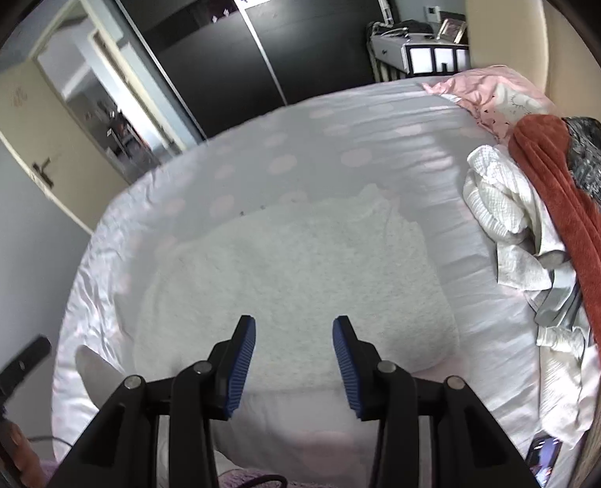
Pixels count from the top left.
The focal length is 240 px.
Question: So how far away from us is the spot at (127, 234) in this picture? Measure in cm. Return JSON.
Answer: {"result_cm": 69.2}

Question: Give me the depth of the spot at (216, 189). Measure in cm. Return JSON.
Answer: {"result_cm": 61.9}

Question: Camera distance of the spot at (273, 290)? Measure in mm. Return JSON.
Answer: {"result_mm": 343}

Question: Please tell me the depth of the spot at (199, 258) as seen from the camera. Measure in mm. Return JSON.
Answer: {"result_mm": 440}

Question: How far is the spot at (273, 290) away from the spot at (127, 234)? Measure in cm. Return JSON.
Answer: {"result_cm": 67.6}

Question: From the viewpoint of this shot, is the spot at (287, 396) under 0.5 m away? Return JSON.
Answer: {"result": true}

